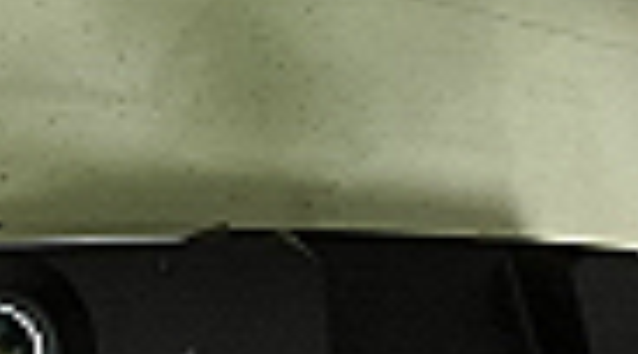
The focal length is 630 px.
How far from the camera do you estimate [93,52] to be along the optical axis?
0.600m

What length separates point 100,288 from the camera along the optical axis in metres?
0.303

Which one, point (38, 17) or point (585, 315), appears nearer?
point (585, 315)

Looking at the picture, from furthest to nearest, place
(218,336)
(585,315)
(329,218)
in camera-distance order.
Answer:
(329,218)
(585,315)
(218,336)

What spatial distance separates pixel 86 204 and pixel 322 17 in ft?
1.121

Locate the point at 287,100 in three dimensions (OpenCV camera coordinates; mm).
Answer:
(-35, -85, 690)

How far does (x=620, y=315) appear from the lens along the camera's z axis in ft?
1.483

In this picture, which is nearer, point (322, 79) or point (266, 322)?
point (266, 322)

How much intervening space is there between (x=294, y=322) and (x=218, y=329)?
0.043 meters

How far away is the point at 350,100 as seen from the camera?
28.64 inches

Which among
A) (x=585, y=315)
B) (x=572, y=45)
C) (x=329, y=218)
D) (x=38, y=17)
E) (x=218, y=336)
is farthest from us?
(x=572, y=45)

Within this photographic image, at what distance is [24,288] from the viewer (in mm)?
284

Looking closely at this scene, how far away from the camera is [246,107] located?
666mm

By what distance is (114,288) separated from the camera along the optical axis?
307mm

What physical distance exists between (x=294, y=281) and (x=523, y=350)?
7.73 inches

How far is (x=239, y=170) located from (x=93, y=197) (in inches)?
5.84

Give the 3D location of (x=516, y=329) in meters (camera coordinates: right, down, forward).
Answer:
(0.137, 0.106, 0.461)

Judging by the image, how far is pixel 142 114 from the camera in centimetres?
61.3

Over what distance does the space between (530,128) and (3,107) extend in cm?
64.2

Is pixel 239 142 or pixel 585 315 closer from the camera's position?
pixel 585 315

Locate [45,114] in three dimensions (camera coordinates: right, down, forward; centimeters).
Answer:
(-25.5, -5.8, 57.0)

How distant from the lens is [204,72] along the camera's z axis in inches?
25.59

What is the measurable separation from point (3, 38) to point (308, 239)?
36.7cm
